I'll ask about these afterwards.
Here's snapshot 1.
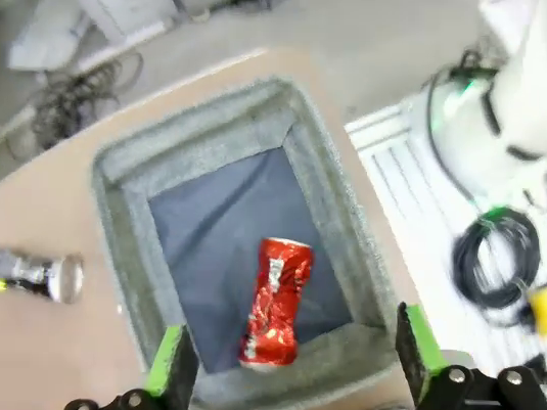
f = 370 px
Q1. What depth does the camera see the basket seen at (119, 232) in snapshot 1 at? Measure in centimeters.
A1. 34.5 centimeters

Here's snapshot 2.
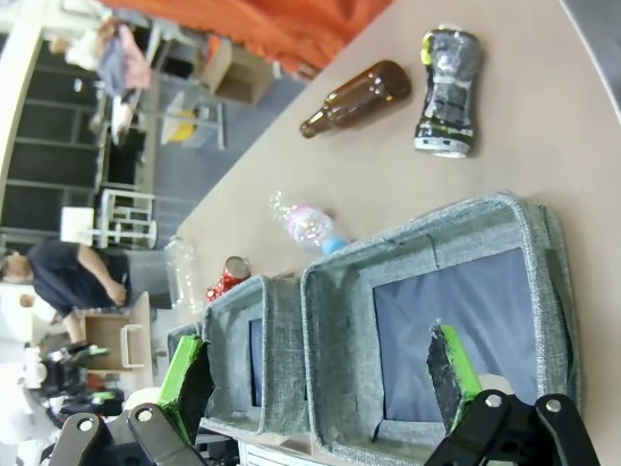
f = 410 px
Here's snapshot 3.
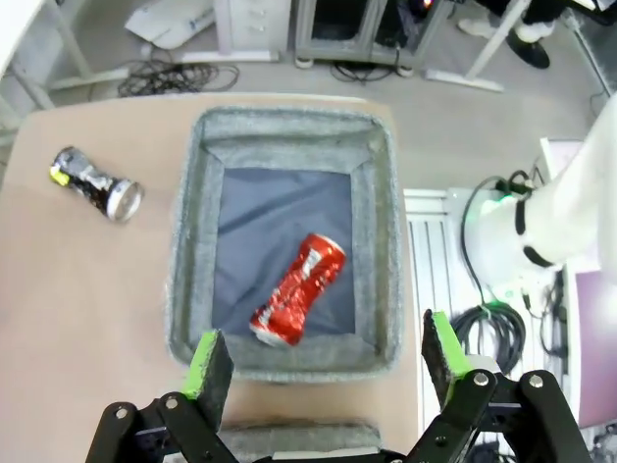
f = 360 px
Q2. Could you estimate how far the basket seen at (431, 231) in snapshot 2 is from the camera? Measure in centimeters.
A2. 36.9 centimeters

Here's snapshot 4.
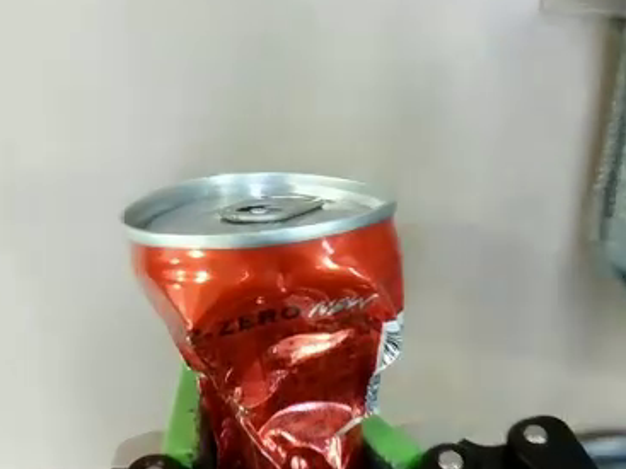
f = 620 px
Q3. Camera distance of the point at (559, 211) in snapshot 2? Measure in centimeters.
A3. 31.0 centimeters

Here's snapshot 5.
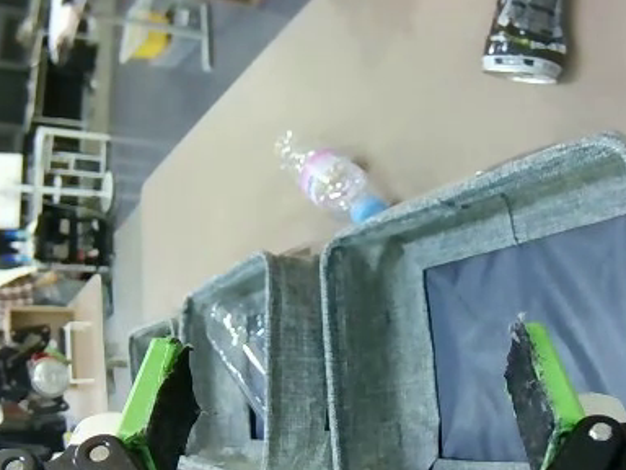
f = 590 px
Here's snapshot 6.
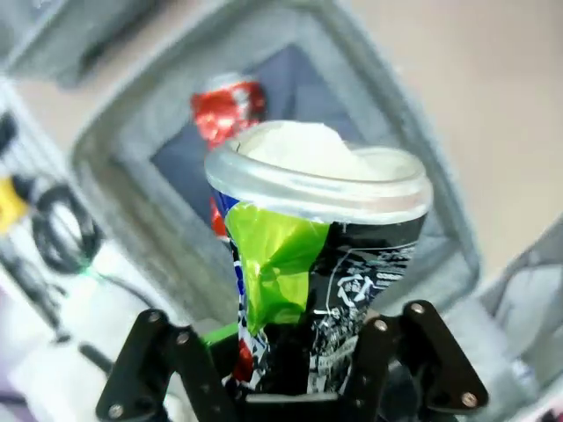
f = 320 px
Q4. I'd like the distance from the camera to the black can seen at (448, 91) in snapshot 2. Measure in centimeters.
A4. 37.5 centimeters

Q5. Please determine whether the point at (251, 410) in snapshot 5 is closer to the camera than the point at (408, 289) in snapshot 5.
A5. nope

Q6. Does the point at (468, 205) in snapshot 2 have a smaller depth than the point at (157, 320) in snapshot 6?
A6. nope

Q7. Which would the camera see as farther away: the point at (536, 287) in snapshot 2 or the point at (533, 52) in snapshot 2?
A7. the point at (533, 52) in snapshot 2

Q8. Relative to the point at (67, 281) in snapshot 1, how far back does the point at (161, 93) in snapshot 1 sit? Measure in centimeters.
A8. 7.0 centimeters

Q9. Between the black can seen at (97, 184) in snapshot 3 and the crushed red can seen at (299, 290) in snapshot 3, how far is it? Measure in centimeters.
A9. 26.6 centimeters

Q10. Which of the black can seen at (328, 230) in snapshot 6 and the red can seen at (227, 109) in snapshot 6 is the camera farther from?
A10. the red can

